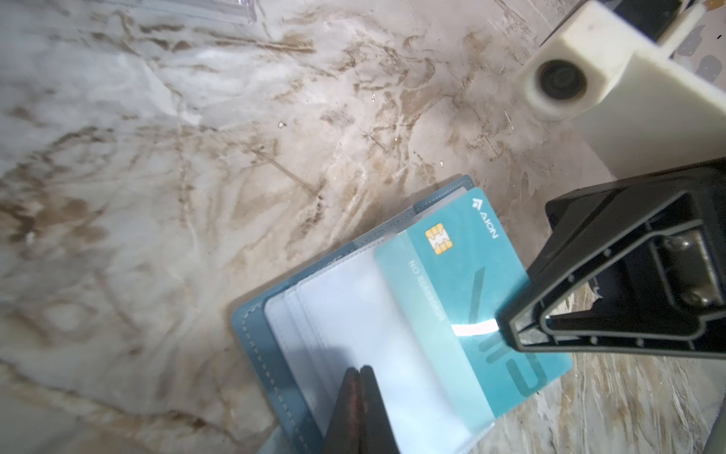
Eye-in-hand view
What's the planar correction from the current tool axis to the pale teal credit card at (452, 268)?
3.9cm to the right, 2.9cm up
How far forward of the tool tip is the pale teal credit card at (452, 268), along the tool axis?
Approximately 2.6cm
